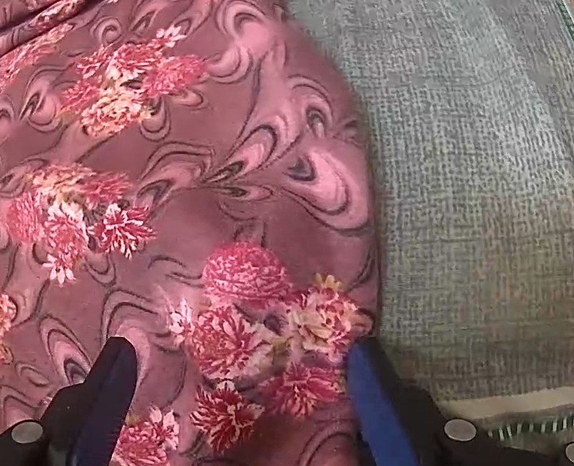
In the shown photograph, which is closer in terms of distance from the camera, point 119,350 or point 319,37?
point 119,350

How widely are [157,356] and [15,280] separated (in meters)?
0.08

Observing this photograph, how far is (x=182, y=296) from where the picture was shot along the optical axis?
13.4 cm

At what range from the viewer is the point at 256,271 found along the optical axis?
5.07 inches

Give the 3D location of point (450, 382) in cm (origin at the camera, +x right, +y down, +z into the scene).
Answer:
(4.7, 4.2, 11.5)

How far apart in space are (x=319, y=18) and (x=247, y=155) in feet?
0.23

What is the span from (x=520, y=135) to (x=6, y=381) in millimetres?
217

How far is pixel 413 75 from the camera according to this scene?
142 millimetres

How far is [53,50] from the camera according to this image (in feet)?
0.68

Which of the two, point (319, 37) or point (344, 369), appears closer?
point (344, 369)

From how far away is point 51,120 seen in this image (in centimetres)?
18.0

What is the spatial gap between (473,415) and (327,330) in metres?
0.05

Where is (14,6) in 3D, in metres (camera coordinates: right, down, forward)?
(-0.182, -0.157, 0.230)

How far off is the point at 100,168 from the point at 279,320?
94mm

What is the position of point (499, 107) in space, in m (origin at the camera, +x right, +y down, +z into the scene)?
(0.071, -0.040, 0.128)

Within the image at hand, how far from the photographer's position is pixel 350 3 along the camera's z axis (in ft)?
0.53

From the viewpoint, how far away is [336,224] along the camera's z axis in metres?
0.13

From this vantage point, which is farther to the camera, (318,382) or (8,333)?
(8,333)

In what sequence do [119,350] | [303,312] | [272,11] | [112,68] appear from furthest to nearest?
[112,68] > [272,11] > [303,312] > [119,350]

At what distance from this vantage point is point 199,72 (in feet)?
0.55

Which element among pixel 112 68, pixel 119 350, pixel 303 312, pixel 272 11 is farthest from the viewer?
pixel 112 68

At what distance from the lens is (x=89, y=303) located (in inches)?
5.77

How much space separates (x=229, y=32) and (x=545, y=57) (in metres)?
0.12
